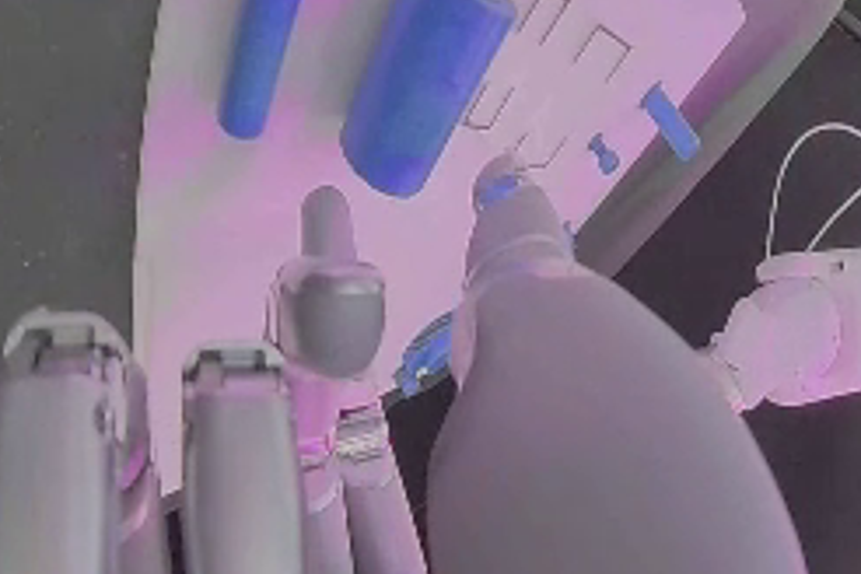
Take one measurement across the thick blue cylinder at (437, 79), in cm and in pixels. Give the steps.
Real size: about 3.1 cm
Endpoints: (373, 47), (473, 97)
Size in the image = sqrt((473 - 373)^2 + (97 - 47)^2) = 112 px
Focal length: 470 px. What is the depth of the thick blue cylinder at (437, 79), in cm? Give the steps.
Distance from the camera = focal length * real size / size in the image = 470 * 3.1 / 112 = 13.0 cm
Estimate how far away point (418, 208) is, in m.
0.232
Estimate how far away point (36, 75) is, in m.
0.082
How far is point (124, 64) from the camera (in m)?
0.098
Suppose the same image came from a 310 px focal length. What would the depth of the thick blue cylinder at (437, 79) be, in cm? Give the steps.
Distance from the camera = focal length * real size / size in the image = 310 * 3.1 / 112 = 8.6 cm
